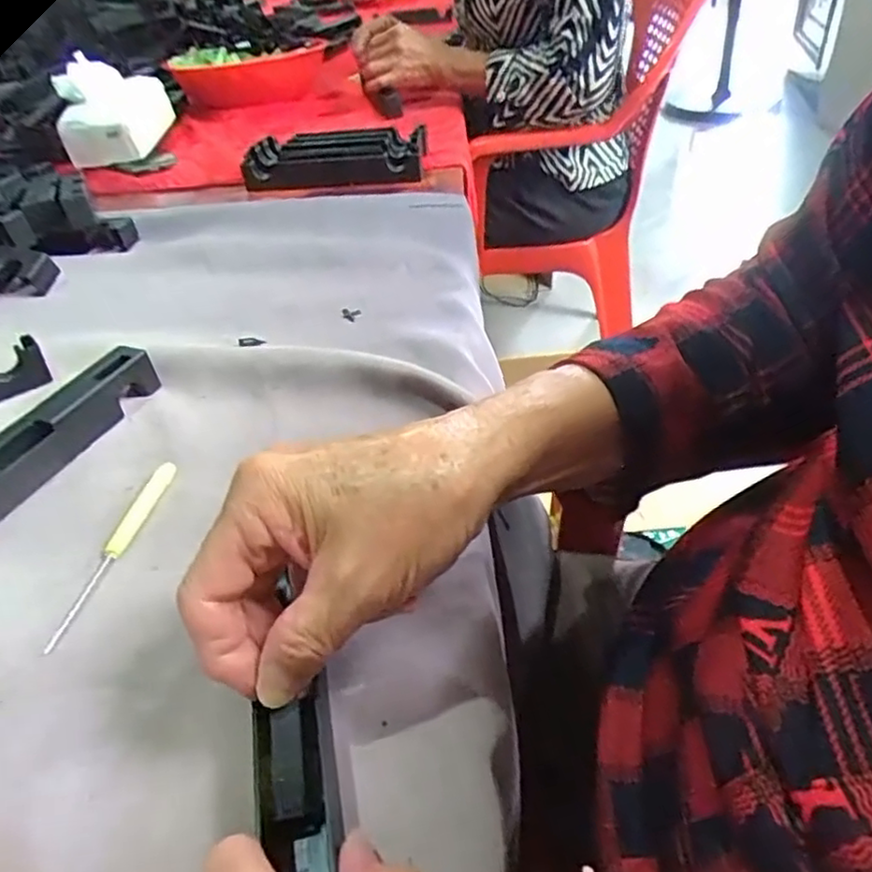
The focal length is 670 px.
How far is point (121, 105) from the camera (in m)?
0.791
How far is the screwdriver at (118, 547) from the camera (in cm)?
33.7
